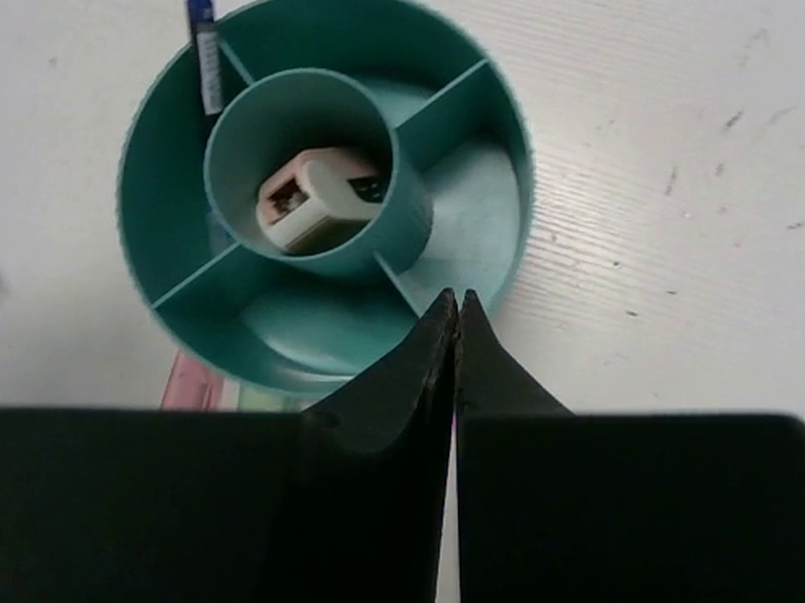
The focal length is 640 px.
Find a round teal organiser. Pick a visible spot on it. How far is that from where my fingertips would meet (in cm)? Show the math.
Where the fingertips would meet: at (457, 306), depth ≈ 14.9 cm
Round teal organiser: at (312, 52), depth ≈ 27.5 cm
Forward = object depth - fingertip depth = 27.5 - 14.9 = 12.6 cm
Right of the fingertips ≈ -6.8 cm
Down from the fingertips ≈ -9.5 cm
Straight-line distance = √(forward² + right² + down²) = √(12.6² + (-6.8)² + (-9.5)²) = 17.2 cm
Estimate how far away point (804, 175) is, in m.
0.32
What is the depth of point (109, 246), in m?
0.32
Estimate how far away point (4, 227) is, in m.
0.32
